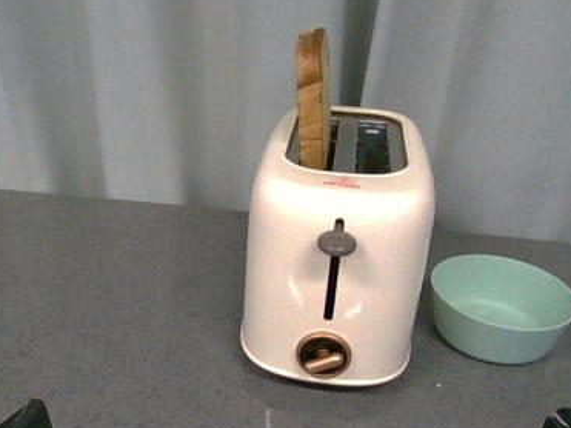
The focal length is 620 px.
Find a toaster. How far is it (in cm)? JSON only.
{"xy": [340, 233], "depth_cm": 37.6}
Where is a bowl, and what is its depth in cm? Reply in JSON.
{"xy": [502, 310], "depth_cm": 57.3}
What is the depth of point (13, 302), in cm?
57.3
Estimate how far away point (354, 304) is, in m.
0.412
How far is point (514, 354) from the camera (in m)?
0.489
